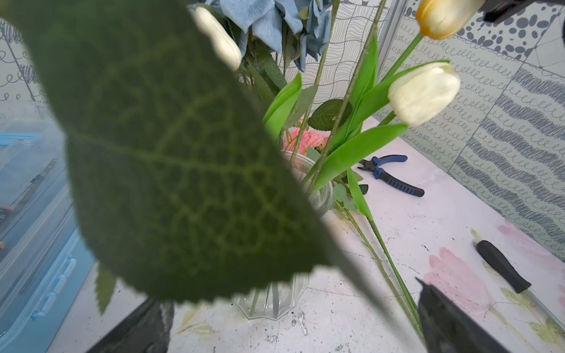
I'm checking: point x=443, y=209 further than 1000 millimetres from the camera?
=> No
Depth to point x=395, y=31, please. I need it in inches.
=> About 27.4 inches
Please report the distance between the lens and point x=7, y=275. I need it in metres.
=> About 0.235 metres
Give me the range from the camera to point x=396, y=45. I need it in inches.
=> About 27.9 inches
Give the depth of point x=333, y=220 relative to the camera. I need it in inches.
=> About 17.7 inches
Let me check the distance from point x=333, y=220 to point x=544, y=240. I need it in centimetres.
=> About 50.4 centimetres
